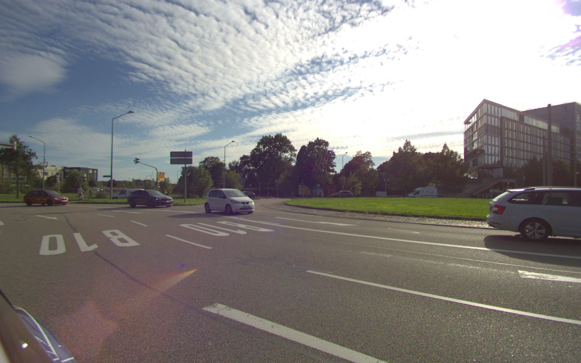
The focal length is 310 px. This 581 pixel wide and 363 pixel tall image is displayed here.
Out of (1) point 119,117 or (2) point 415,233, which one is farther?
(1) point 119,117

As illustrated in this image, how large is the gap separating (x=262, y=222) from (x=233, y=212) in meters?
4.38

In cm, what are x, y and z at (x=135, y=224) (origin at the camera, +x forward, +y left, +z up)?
(1345, 681, -182)

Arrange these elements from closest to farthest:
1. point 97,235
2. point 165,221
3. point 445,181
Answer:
point 97,235
point 165,221
point 445,181

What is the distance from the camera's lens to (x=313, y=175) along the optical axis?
259 feet

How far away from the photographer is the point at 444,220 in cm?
1315

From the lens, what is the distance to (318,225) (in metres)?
12.1

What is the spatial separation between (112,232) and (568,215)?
13690mm

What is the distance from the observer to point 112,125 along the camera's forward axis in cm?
3583

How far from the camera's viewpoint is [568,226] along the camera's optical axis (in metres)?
8.03

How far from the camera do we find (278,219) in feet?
49.0

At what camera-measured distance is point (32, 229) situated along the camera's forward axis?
12.1m

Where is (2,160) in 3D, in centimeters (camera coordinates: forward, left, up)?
(5102, 4836, 340)

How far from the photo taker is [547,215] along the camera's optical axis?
824 cm

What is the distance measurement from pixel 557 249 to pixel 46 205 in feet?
121

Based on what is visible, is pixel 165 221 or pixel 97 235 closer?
pixel 97 235

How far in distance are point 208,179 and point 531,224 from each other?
190 ft

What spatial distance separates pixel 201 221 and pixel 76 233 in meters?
4.99

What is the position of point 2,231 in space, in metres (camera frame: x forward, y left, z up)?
(11.33, 10.71, -1.81)

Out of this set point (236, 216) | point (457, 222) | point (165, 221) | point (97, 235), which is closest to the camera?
point (97, 235)

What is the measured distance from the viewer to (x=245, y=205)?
1805cm

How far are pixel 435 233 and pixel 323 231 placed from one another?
360 centimetres

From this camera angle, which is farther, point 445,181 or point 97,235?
point 445,181
